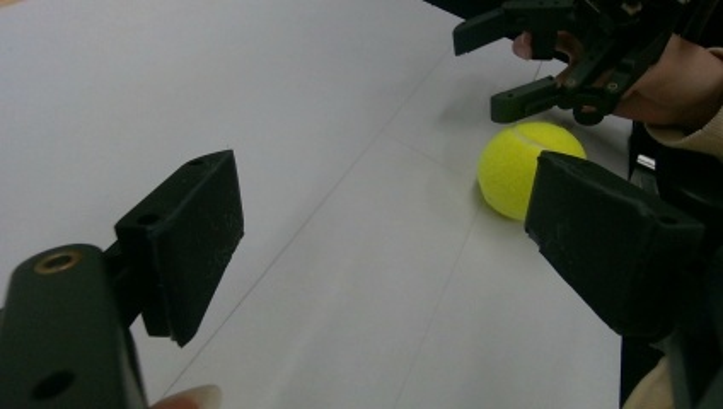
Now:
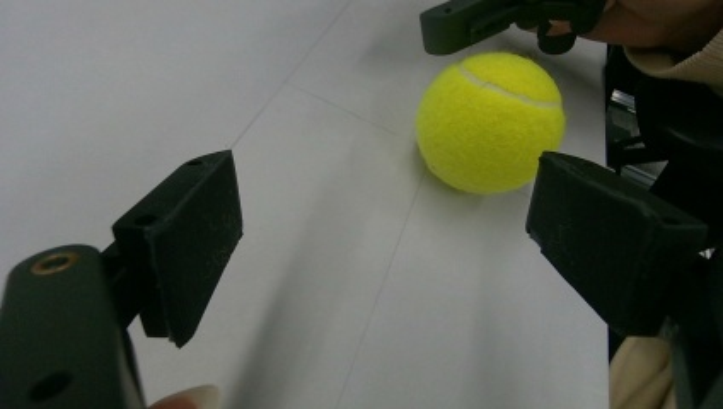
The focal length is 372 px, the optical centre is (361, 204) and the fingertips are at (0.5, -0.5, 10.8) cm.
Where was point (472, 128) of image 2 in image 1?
[521, 171]
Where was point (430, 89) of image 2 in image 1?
[490, 143]
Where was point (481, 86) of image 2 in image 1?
[528, 143]
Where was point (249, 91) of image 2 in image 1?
[354, 139]
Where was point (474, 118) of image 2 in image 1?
[522, 164]
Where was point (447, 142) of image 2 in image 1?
[502, 179]
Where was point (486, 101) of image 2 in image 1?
[531, 153]
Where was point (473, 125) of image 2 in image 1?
[521, 168]
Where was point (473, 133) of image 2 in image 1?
[521, 174]
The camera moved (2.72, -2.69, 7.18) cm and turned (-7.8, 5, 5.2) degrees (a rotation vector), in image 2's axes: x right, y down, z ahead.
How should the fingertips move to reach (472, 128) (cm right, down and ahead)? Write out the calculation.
Same point in image 1: (521, 171)
Lens distortion: small
With the camera's turn undone = (521, 171) rotated by (7.8, -5, -5.2) degrees = (481, 108)
Shift in y = 108 - 128 = -20 px
Pixels from centre = 108 - 204 = -96 px
Depth = (focal length * move down - pixels from centre * move ahead) / shift = (372 * (-2.69) - (-96) * 7.18) / (-20) = (-1000.68 - (-689.28)) / (-20) = -311.4 / (-20) = 15.6 cm
Right of the camera = (x - centre x) * depth / focal length = (472 - 361) * 15.6 / 372 = 4.7 cm
Down from the camera = (y - centre y) * depth / focal length = (128 - 204) * 15.6 / 372 = -3.2 cm
Offset = (right, down, depth) - fingertips = (4.7, -3.2, 15.6) - (0.5, -0.5, 10.8) = (4.2, -2.7, 4.8) cm
If I closed now, would that point be between the fingertips? no
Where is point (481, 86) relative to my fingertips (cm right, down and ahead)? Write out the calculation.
Same point in image 1: (528, 143)
Lens distortion: small
With the camera's turn undone = (528, 143) rotated by (7.8, -5, -5.2) degrees = (487, 79)
Shift in y = 79 - 86 = -7 px, too small to triangulate
Estimated depth ~ 15.3 cm
Right of the camera = (x - centre x) * depth / focal length = (481 - 361) * 15.3 / 372 = 4.9 cm
Down from the camera = (y - centre y) * depth / focal length = (86 - 204) * 15.3 / 372 = -4.9 cm
Offset = (right, down, depth) - fingertips = (4.9, -4.9, 15.3) - (0.5, -0.5, 10.8) = (4.4, -4.4, 4.5) cm
If I closed now, would that point be between the fingertips? no
